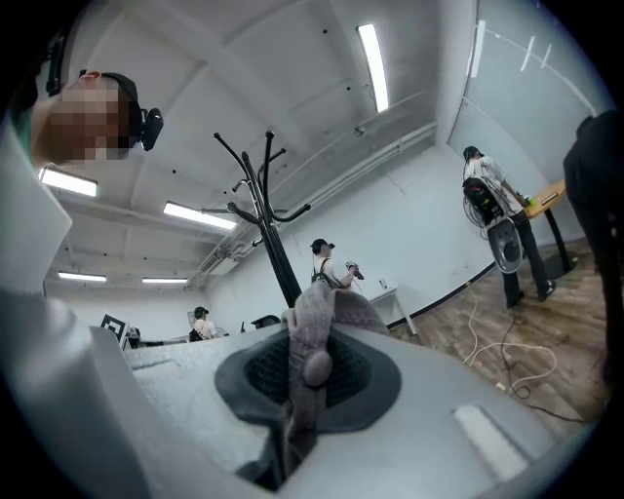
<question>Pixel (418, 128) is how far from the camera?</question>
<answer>2.14m.</answer>
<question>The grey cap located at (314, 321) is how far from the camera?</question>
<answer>0.09m.</answer>
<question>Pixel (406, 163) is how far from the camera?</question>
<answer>2.51m.</answer>
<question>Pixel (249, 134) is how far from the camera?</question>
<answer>2.05m.</answer>
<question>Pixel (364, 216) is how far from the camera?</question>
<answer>2.81m.</answer>
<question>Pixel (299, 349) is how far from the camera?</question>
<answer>0.08m.</answer>
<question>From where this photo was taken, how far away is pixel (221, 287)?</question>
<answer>4.51m.</answer>
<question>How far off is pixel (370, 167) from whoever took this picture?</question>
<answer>2.49m.</answer>
